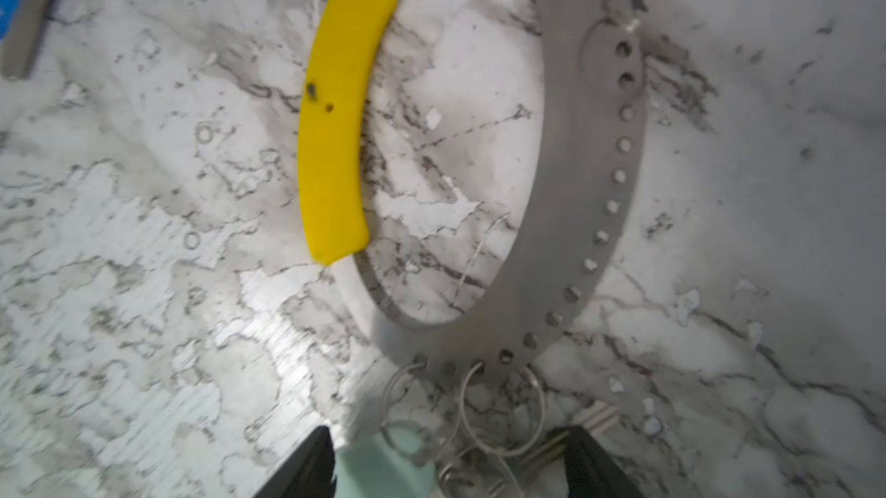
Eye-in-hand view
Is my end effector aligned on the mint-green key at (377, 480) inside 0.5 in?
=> Nope.
